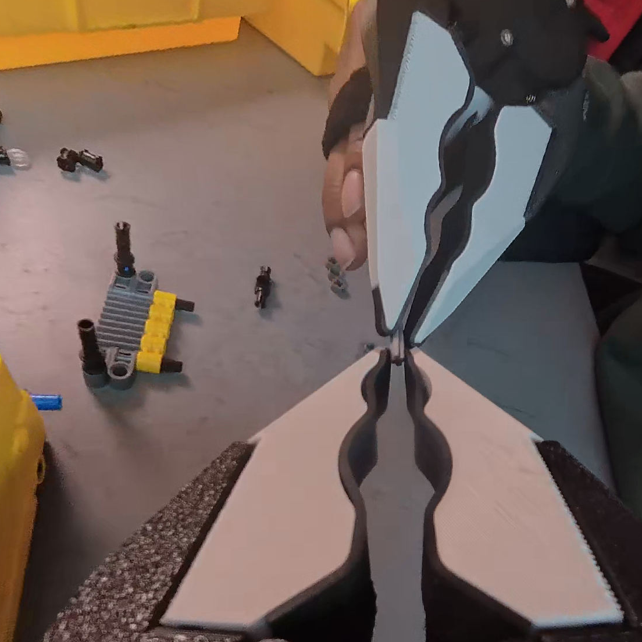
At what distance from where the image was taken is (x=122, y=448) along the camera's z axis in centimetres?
17.4

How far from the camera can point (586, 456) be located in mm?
221

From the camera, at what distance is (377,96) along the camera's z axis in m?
0.158

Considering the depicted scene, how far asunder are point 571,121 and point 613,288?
304 millimetres

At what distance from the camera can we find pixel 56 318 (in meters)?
0.204

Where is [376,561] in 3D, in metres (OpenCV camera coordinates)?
(0.021, 0.091, 0.164)

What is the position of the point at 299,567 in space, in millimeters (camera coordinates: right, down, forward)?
(-3, 38, 67)

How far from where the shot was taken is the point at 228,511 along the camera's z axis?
8.0 cm

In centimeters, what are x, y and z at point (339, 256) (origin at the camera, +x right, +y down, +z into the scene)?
(1.0, -2.4, 19.7)

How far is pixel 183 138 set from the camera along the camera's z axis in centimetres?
30.0

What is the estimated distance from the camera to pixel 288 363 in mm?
216

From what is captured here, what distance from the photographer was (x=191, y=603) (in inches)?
2.53

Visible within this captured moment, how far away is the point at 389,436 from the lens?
7.96 inches
